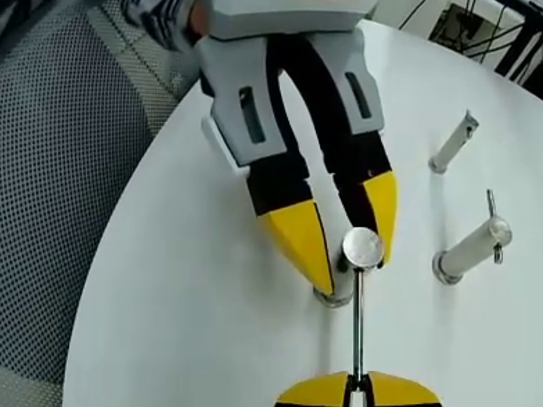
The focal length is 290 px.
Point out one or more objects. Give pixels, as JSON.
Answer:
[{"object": "cotter pin", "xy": [355, 319]}]

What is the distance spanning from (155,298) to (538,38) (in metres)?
1.997

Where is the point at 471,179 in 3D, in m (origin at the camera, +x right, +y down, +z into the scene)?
(0.187, -0.029, 0.232)

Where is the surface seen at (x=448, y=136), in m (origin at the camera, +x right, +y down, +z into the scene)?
(0.179, -0.077, 0.263)

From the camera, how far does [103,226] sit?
0.753ft

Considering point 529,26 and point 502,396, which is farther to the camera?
point 529,26

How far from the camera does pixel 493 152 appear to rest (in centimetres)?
26.0

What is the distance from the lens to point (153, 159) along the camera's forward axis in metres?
0.228

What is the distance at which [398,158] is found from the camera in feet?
0.780

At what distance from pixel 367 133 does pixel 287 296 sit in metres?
0.104

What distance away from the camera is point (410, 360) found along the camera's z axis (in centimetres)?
14.7

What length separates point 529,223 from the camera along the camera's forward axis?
8.21 inches

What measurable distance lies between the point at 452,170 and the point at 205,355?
0.832 feet

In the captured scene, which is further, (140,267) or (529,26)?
(529,26)

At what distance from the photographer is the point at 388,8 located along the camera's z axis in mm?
1483

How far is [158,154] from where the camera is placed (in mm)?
231

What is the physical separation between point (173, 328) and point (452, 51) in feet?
1.860

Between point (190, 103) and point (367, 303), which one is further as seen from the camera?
point (190, 103)
